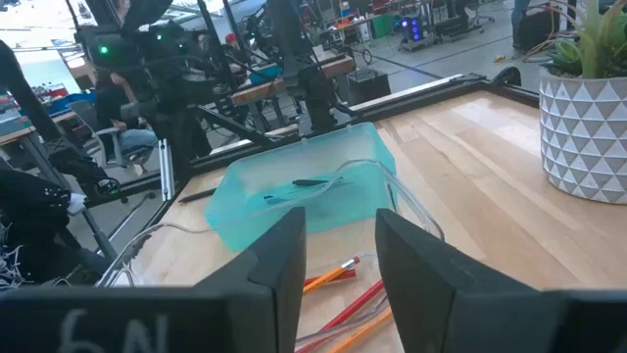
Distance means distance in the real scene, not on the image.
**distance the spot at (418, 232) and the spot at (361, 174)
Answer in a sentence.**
The spot at (418, 232) and the spot at (361, 174) are 0.296 m apart.

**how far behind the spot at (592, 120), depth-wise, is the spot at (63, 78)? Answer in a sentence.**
The depth offset of the spot at (63, 78) relative to the spot at (592, 120) is 3.358 m.

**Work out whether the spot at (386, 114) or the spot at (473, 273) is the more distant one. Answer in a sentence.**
Comparing the spot at (473, 273) and the spot at (386, 114), the more distant object is the spot at (386, 114).

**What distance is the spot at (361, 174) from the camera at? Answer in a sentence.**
From where the picture was taken, the spot at (361, 174) is about 0.375 m away.

